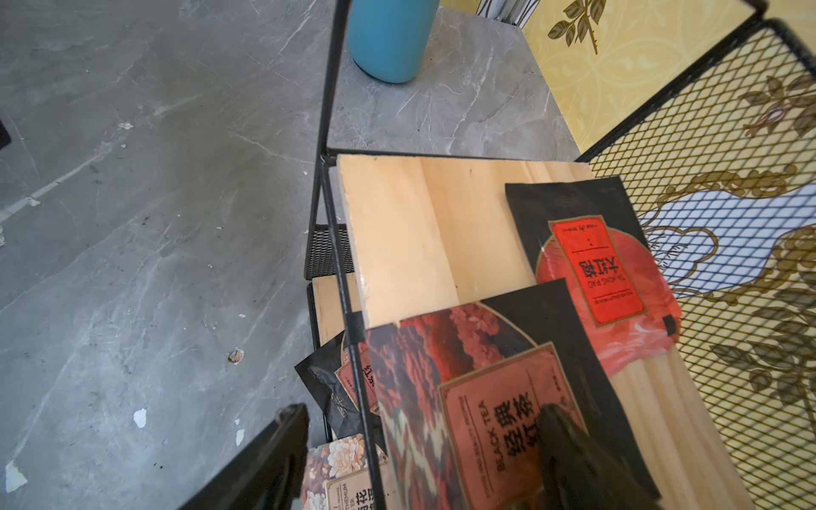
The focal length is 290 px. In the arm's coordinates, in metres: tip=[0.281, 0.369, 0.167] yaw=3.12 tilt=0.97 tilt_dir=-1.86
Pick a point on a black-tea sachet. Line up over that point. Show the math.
Black-tea sachet: at (485, 398)
Spot straight below the gripper: (418, 420)
Gap right in the picture ≈ 0.019 m
Gap up in the picture ≈ 0.006 m
Picture right, in the arm's axes = (cos(yaw), sin(yaw)) = (cos(3.12), sin(3.12)) = (-1.000, 0.022)
Picture up, in the arm's axes = (-sin(yaw), cos(yaw)) = (-0.022, -1.000)
Move = gap right × picture right + gap up × picture up = 0.019 × (-1.000, 0.022) + 0.006 × (-0.022, -1.000) = (-0.019, -0.006) m
Target = tip + move = (0.281, 0.369) + (-0.019, -0.006) = (0.262, 0.363) m
Distance to move = √((-0.019)² + (-0.006)²) = 0.01992 m
Lined up to begin with (within 0.02 m)? 0.01992 < 0.02, so yes
